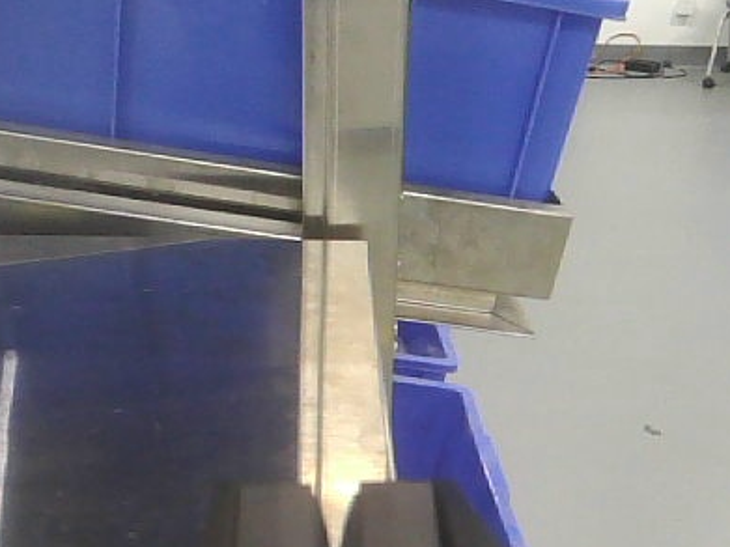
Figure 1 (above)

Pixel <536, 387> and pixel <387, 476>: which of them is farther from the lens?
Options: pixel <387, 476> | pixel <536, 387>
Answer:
pixel <536, 387>
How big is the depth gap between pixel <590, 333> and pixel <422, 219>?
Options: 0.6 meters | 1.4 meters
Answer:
1.4 meters
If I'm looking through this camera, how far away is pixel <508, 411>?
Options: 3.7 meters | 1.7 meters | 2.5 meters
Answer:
1.7 meters
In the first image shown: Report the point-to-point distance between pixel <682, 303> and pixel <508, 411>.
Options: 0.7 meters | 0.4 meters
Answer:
0.7 meters
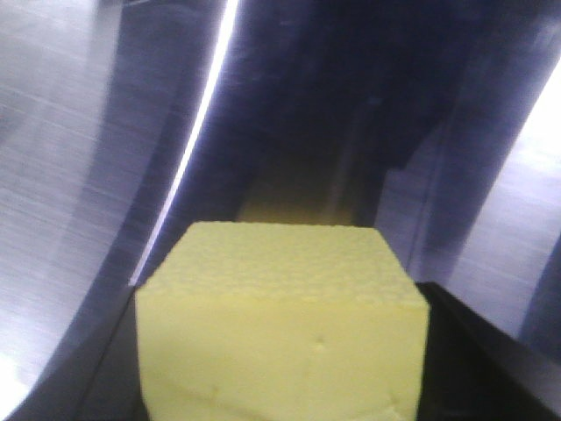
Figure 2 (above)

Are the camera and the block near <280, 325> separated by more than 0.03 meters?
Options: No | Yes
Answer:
Yes
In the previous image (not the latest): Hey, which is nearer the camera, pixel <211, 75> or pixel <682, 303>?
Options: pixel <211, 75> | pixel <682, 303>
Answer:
pixel <211, 75>
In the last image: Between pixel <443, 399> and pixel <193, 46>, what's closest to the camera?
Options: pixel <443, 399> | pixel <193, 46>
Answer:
pixel <443, 399>
